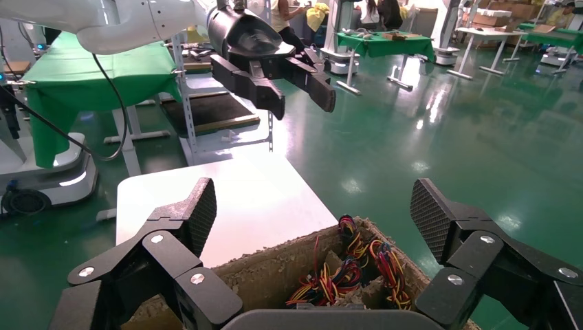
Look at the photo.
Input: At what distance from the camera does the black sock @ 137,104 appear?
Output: Black sock not visible.
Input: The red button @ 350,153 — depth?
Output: Red button not visible.
Input: Depth of the box @ 343,269 from the viewer?
Output: 42 centimeters.
